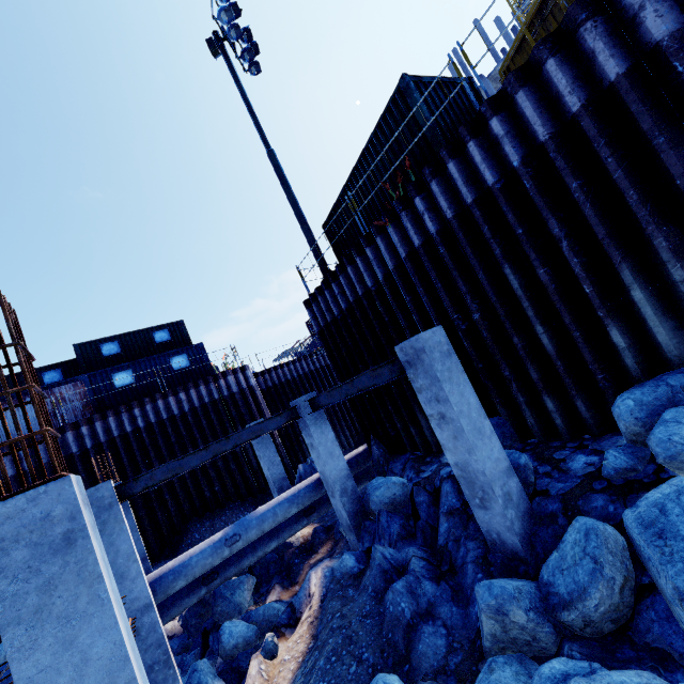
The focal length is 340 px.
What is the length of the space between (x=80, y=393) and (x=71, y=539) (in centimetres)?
1795

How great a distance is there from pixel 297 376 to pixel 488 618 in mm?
21277

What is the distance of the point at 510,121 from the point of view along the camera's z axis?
5.79 meters

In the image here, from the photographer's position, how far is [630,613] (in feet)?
11.9

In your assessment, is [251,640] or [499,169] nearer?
[499,169]

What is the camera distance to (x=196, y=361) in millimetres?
20188

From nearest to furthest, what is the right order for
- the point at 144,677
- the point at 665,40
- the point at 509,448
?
the point at 144,677, the point at 665,40, the point at 509,448

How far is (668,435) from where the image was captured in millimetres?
4176

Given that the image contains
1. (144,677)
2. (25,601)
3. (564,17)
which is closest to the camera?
(25,601)

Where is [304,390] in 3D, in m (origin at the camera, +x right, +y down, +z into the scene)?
(-2.74, 3.51, 24.69)

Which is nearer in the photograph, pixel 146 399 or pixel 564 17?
pixel 564 17

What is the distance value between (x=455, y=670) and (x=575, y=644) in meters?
1.84

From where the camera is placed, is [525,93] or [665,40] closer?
[665,40]

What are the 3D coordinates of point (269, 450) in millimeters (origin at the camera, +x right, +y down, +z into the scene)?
(-2841, 4272, 13469)

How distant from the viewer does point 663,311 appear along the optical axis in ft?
16.1

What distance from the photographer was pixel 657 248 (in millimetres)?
4719

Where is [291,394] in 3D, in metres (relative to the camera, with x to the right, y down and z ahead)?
(-3.58, 3.73, 24.09)

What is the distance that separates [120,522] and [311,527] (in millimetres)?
7523

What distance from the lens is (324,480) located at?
372 inches

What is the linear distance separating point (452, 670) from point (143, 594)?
5638 millimetres

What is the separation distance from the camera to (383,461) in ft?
35.0

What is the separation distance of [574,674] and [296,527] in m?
8.84

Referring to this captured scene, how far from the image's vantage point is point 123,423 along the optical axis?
1538 centimetres
